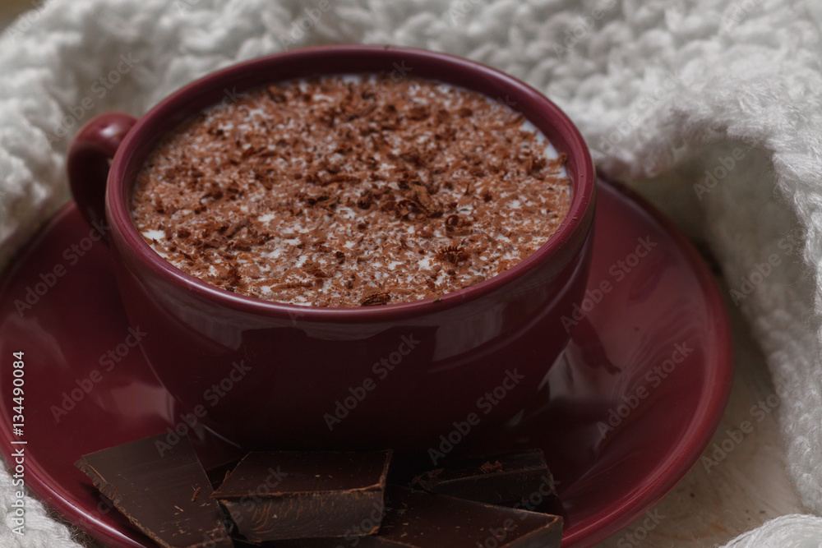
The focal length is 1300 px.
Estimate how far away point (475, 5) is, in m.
0.365
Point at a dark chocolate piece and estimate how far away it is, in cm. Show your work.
Position in the image: (492, 477)
Opposite edges: (413, 481), (551, 476)
Size in pixels = √((551 - 413)² + (481 - 476)²) = 138 px
True size ≈ 2.8 cm
Depth = focal length × true size / size in pixels = 1300 × 2.8 / 138 = 26.4 cm
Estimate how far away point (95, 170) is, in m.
0.314
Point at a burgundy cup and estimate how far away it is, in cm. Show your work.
Position in the image: (339, 345)
Opposite edges: (80, 209), (565, 337)
Size in pixels = √((565 - 80)² + (337 - 209)²) = 502 px
True size ≈ 10.3 cm
Depth = focal length × true size / size in pixels = 1300 × 10.3 / 502 = 26.7 cm
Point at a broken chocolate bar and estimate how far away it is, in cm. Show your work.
Position in the image: (307, 494)
Opposite edges: (213, 497), (384, 489)
Size in pixels = √((384 - 213)² + (497 - 489)²) = 171 px
True size ≈ 3.3 cm
Depth = focal length × true size / size in pixels = 1300 × 3.3 / 171 = 25.1 cm
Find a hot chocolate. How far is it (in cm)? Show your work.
Position in the image: (353, 191)
Opposite edges: (132, 200), (570, 184)
Size in pixels = √((570 - 132)² + (200 - 184)²) = 438 px
True size ≈ 9.8 cm
Depth = focal length × true size / size in pixels = 1300 × 9.8 / 438 = 29.1 cm
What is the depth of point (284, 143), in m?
0.311
